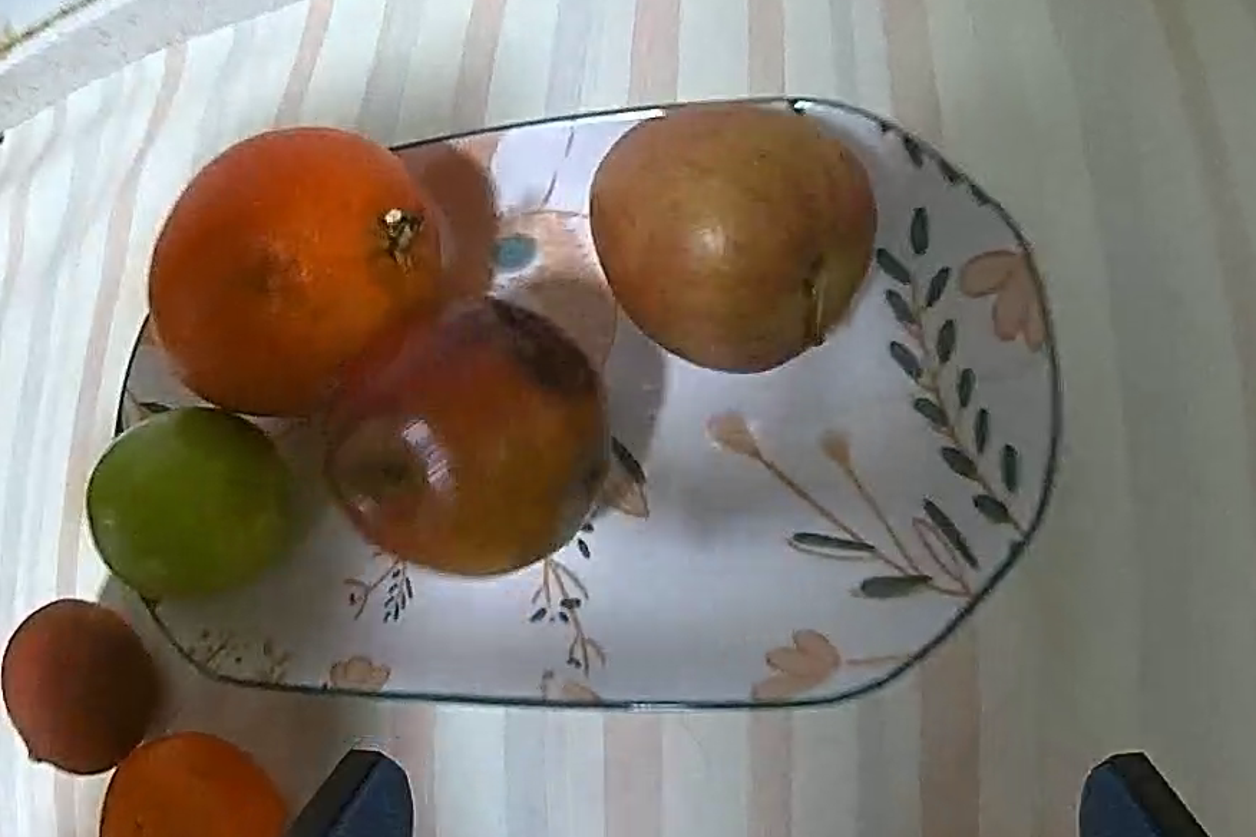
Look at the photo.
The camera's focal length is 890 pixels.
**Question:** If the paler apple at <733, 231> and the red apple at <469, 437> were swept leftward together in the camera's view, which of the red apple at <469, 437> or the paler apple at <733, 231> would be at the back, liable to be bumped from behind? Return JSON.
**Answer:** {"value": "the paler apple"}

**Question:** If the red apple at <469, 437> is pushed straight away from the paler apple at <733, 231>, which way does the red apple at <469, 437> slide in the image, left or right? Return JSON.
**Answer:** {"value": "left"}

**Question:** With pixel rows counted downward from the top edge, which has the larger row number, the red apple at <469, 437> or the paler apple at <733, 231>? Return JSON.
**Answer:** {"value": "the red apple"}

